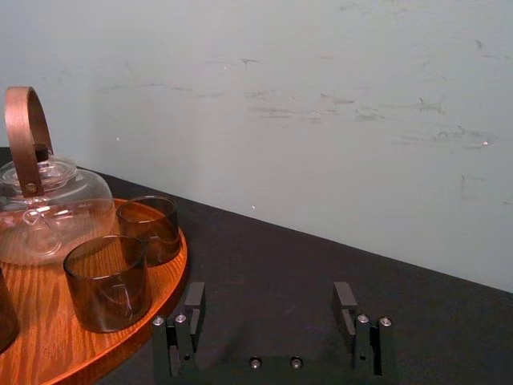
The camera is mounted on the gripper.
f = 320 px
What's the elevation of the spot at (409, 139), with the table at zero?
14.5 centimetres
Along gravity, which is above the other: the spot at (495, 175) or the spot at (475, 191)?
the spot at (495, 175)
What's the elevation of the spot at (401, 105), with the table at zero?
18.0 centimetres
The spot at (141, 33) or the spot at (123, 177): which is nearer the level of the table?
the spot at (123, 177)
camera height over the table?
22.1 centimetres
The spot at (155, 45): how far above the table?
23.6 centimetres
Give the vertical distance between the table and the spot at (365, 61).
22.3 centimetres
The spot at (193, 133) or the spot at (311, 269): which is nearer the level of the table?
the spot at (311, 269)
